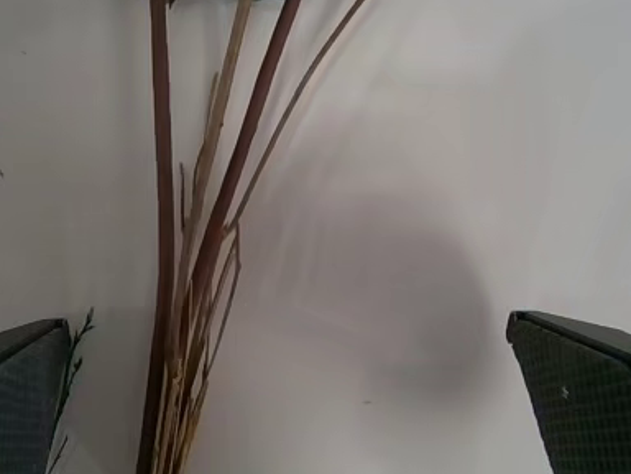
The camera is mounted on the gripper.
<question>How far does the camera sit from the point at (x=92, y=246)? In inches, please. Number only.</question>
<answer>4.1</answer>
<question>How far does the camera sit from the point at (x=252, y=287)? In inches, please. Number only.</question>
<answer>4.3</answer>
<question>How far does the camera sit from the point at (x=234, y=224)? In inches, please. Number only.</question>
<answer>4.2</answer>
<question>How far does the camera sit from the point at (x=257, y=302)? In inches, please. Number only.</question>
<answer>4.3</answer>
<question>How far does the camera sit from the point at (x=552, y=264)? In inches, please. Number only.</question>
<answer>4.7</answer>
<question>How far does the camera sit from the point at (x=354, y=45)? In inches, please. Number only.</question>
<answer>4.6</answer>
